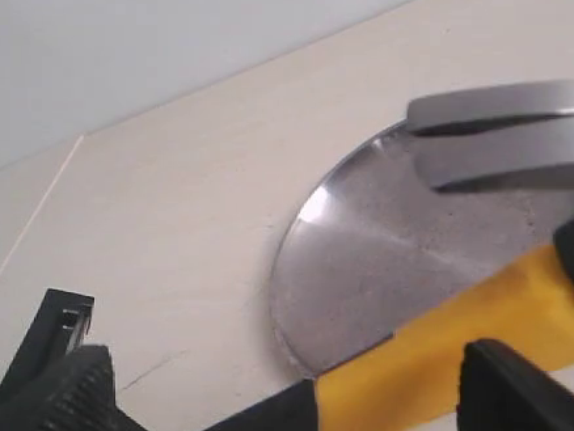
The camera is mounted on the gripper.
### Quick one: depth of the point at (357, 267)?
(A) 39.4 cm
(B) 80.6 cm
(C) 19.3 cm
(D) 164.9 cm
(A)

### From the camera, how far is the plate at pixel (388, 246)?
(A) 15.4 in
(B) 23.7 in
(A)

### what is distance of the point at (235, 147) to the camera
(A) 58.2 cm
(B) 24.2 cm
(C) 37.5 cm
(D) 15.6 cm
(A)

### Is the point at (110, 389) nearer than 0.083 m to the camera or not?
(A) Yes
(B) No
(B)

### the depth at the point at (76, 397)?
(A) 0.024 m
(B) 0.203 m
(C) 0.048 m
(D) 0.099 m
(D)

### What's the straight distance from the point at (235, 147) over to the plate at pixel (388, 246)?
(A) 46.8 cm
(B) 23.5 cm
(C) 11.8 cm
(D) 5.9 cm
(B)

